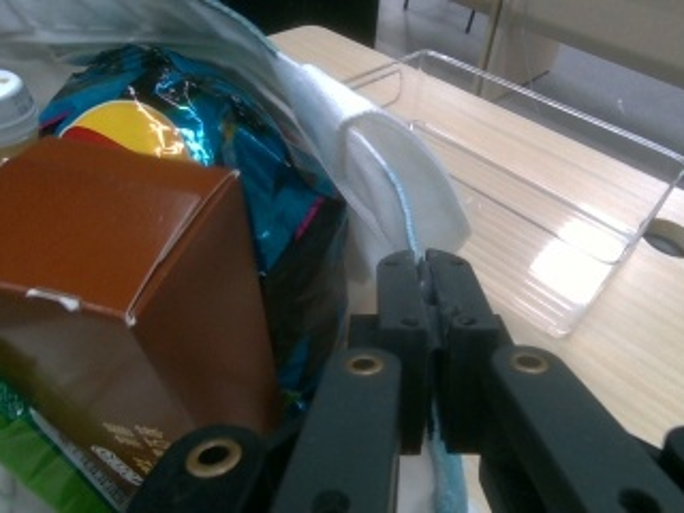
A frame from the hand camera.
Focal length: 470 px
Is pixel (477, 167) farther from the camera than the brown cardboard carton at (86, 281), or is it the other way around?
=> Pixel (477, 167)
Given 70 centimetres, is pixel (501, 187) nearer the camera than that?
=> Yes
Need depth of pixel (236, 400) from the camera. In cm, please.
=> 15.4 centimetres
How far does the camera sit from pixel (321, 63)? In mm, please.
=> 591 millimetres
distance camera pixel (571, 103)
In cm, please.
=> 182.2 centimetres
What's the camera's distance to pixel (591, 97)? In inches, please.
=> 73.3 inches
